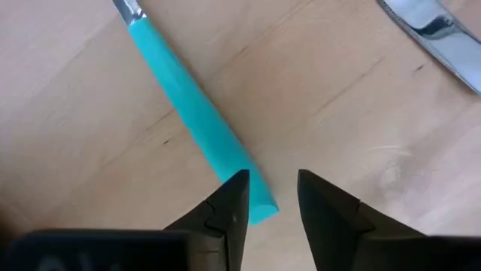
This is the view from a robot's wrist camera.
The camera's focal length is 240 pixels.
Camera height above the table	0.123 meters
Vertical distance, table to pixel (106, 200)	0.000 meters
